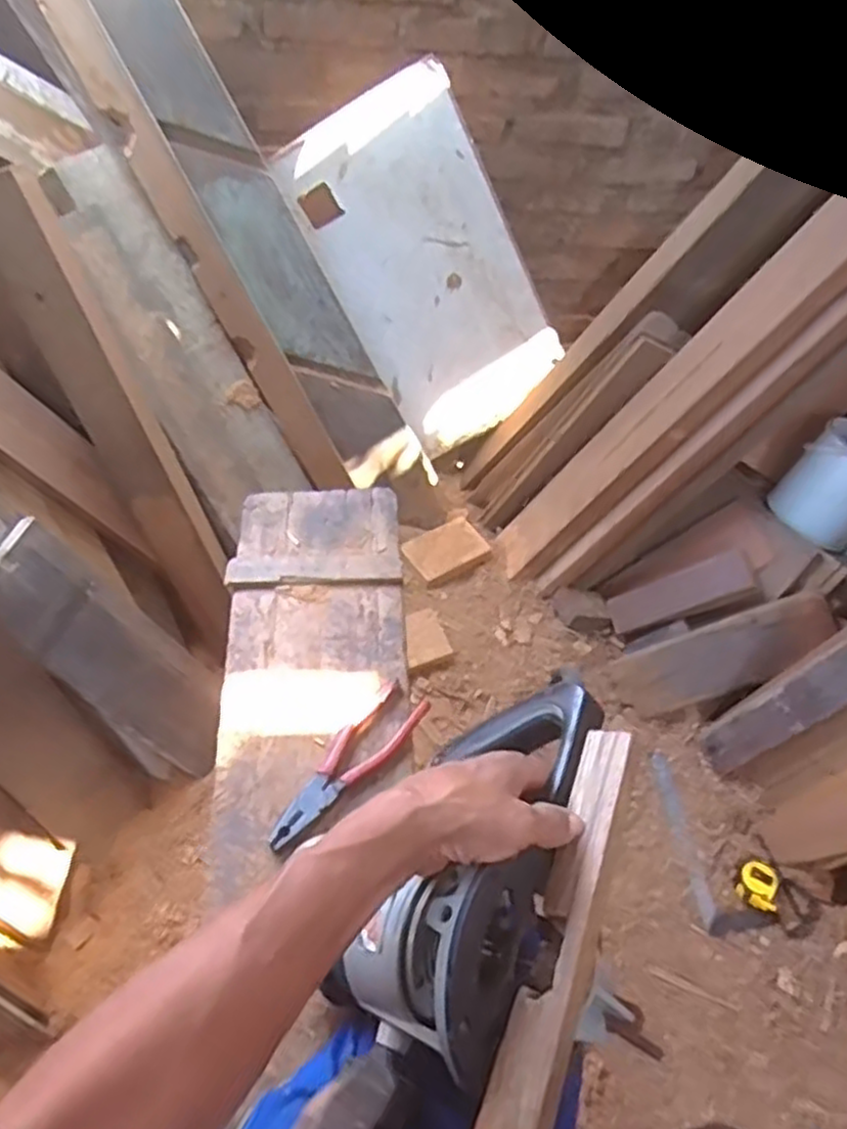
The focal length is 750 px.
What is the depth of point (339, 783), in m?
0.693
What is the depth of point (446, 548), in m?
1.521
